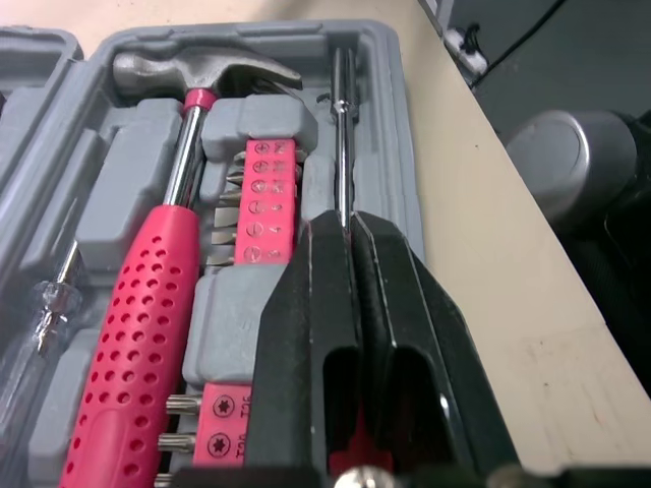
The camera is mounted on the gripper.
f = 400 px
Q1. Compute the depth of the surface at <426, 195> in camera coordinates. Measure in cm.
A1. 14.8 cm

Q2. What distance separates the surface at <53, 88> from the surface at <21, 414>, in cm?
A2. 11.8 cm

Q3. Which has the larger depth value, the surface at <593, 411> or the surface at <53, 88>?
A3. the surface at <53, 88>

